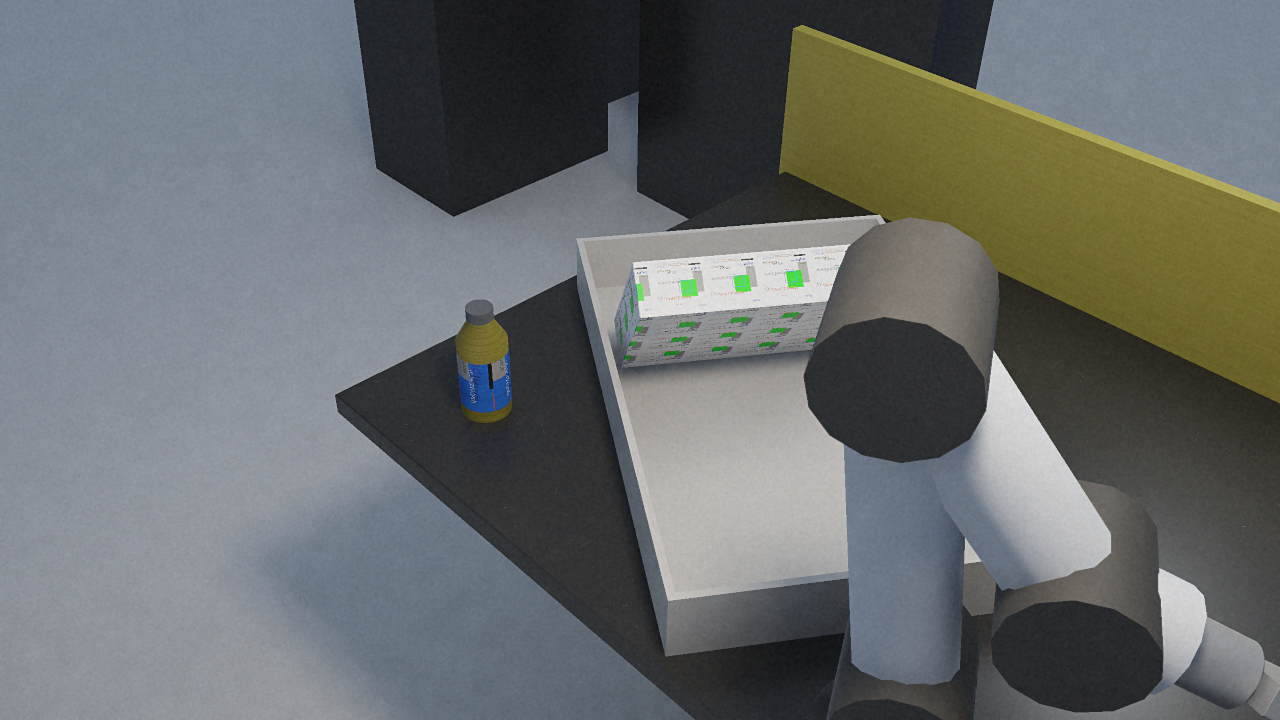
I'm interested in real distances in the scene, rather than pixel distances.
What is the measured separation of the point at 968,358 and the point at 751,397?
0.70m

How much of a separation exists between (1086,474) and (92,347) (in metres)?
2.13

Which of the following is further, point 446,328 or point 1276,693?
point 446,328

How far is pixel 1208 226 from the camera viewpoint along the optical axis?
4.422ft

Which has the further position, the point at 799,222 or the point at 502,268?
the point at 502,268

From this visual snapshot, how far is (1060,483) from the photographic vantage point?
0.75 meters

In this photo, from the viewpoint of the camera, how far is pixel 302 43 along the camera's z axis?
3908 millimetres

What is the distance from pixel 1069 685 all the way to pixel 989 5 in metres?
1.88

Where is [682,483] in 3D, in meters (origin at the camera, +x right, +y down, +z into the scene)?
(0.045, 0.130, 1.247)

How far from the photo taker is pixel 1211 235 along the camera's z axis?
1.35 meters

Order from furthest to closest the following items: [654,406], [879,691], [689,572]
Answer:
[654,406], [689,572], [879,691]

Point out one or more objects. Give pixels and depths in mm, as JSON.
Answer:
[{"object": "bottle", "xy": [483, 365], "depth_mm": 1276}]

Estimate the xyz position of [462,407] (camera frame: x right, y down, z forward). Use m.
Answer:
(-0.199, 0.053, 1.333)

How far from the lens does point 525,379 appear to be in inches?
54.61

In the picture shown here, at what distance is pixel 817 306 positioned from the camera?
125.6cm

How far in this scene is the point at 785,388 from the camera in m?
1.38

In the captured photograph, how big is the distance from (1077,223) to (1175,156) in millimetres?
2177

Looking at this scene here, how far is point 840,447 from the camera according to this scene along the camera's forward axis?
1296 mm
